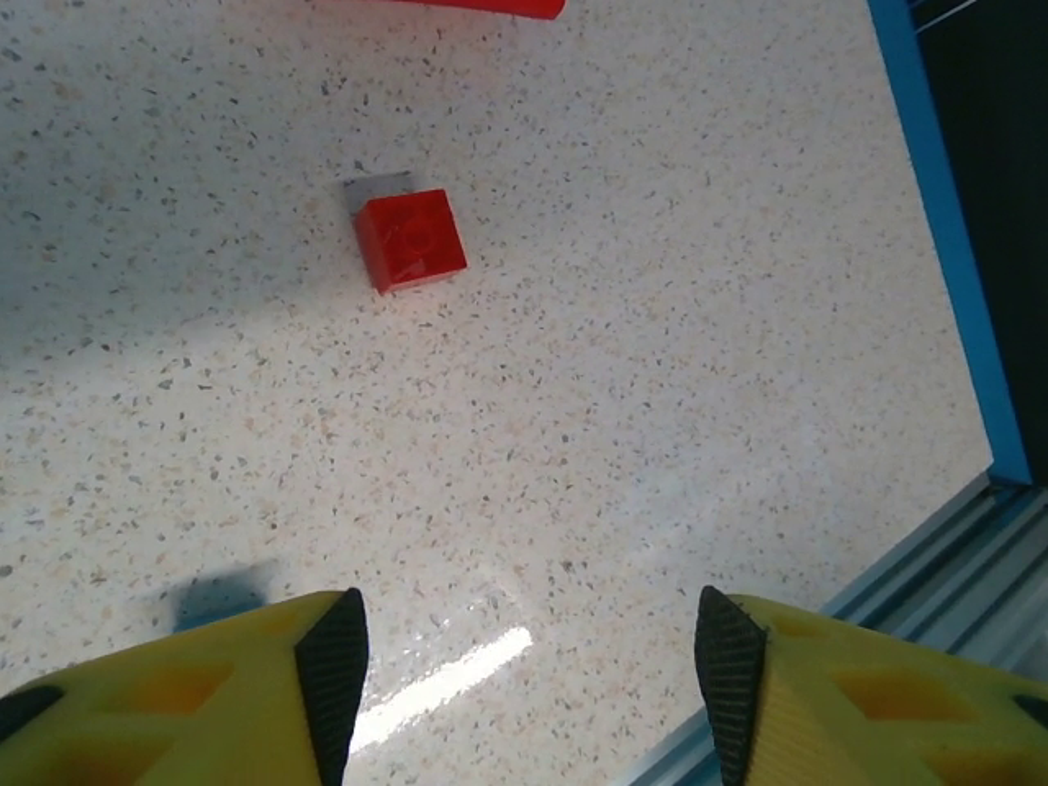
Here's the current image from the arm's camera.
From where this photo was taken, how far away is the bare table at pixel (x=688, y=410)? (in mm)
Approx. 327 millimeters
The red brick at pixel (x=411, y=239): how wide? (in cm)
Approx. 3.7 centimeters
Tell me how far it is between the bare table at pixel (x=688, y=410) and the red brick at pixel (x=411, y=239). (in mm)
Approx. 168 millimeters
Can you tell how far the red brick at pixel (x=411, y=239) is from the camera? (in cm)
Approx. 23.7 centimeters
